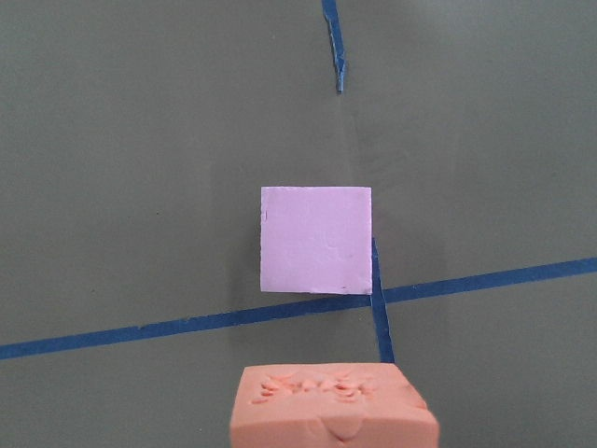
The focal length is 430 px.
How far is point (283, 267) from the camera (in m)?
0.239
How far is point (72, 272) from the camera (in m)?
0.304
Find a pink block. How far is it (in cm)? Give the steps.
Position in the image: (315, 228)
Edge pixels: (261, 240), (370, 240)
Size in pixels = 370 - 261 = 109 px
Physical size ~ 6.0 cm
Depth = focal length * physical size / size in pixels = 430 * 6.0 / 109 = 23.7 cm
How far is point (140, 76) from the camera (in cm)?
31.1
